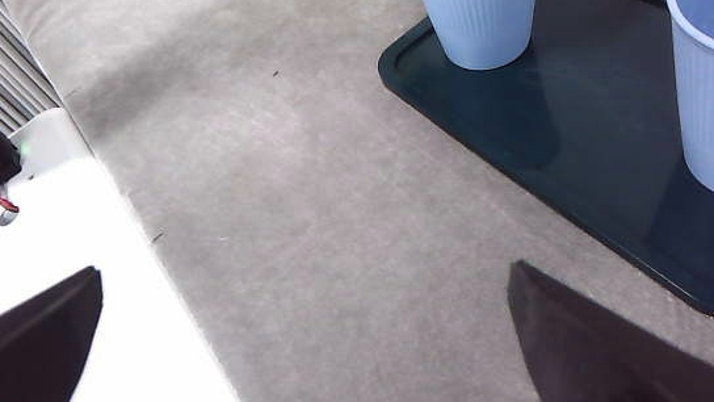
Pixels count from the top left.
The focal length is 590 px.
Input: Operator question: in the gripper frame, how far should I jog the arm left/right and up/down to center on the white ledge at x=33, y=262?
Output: 0.197 m to the left, 0.167 m down
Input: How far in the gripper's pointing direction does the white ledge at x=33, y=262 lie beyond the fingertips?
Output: around 0.268 m
